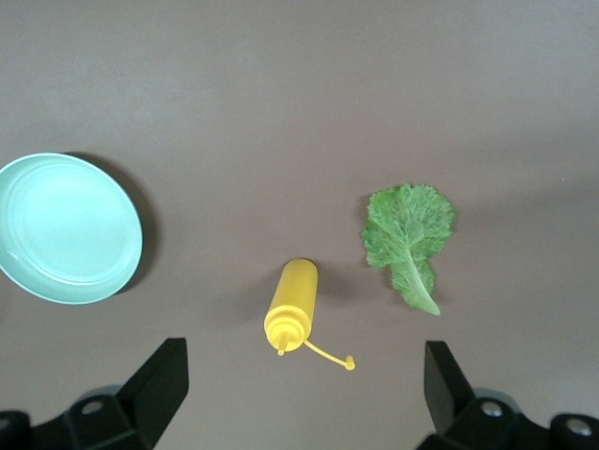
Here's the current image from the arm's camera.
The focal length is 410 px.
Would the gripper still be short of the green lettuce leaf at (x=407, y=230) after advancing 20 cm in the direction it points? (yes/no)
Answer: Yes
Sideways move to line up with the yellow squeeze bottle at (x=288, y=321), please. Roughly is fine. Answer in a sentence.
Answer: The off-center distance of the yellow squeeze bottle at (x=288, y=321) from the gripper centerline is 3 cm left.
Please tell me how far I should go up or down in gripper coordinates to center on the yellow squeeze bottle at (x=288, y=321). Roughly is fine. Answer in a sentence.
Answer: The up/down offset of the yellow squeeze bottle at (x=288, y=321) from the tool axis, in gripper coordinates, is 8 cm down.
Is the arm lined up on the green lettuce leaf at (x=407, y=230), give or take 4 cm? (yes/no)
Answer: No
